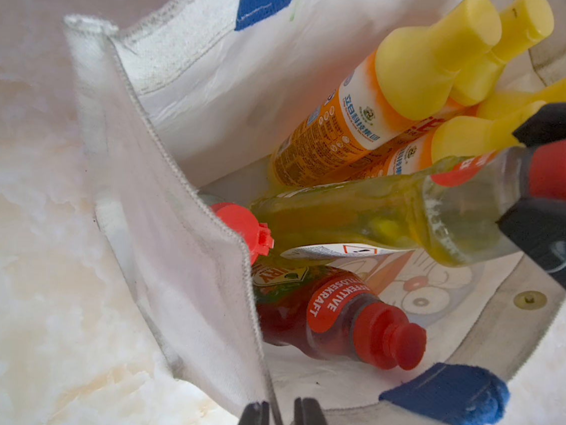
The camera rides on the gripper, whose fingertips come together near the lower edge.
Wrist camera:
The yellow-green bottle at (x=392, y=215) lies to the gripper's right.
The orange bottles at (x=329, y=135) lie to the gripper's right.
The red bottle at (x=312, y=313) lies to the gripper's right.
In the camera picture, the vertical way to aim at the yellow-green bottle at (x=392, y=215) is up.
Ignoring sideways offset, the red bottle at (x=312, y=313) is ahead of the fingertips along the tool axis by 8.3 centimeters.
